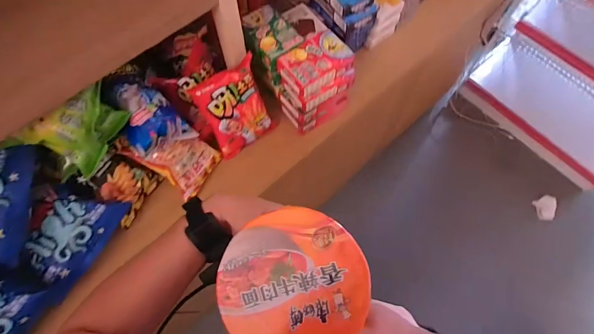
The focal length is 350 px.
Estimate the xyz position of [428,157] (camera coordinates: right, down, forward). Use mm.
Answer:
(655, -47, 1728)

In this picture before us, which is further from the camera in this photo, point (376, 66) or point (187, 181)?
point (376, 66)

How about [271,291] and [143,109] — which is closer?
[271,291]

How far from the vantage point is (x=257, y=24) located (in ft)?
2.482

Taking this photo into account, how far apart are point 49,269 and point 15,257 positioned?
58 mm

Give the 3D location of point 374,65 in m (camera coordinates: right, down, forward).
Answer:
(0.216, -0.284, 0.969)

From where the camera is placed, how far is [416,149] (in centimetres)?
158.8

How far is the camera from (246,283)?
31.0 cm

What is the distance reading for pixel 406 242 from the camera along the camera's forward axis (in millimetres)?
1483

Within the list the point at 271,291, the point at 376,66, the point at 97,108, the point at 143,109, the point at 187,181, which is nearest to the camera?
the point at 271,291

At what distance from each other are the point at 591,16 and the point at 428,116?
68.0 centimetres

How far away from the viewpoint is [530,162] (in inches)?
61.85

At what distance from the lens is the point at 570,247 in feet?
4.770

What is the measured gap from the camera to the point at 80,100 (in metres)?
0.537

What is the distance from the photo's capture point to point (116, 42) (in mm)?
793

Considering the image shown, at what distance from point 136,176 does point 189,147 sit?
13.1cm

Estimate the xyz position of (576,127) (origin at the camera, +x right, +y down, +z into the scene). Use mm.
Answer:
(1291, -183, 1605)

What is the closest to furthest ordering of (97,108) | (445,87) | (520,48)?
(97,108) < (445,87) < (520,48)

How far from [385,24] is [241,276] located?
2.544 feet

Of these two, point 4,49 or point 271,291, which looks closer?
point 271,291

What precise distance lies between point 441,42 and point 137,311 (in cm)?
105.2

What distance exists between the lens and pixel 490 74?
1.730 m

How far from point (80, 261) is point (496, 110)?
1.689 m
